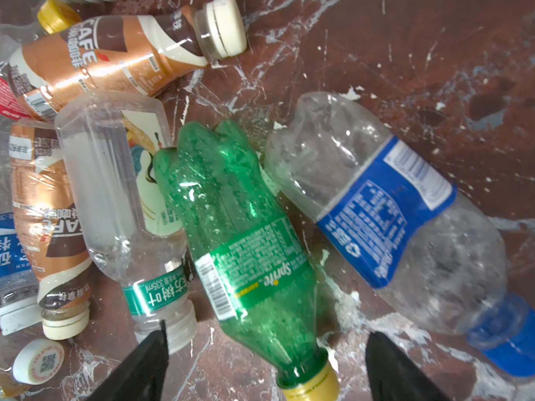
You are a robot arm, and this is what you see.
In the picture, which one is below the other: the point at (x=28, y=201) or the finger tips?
the finger tips
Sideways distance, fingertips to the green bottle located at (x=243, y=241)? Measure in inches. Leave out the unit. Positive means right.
-0.3
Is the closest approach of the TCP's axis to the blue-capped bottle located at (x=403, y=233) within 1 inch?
no
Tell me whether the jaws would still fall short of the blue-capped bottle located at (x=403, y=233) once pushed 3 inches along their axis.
no
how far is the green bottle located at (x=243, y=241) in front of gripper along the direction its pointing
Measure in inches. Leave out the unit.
1.7
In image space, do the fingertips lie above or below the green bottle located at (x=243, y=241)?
below
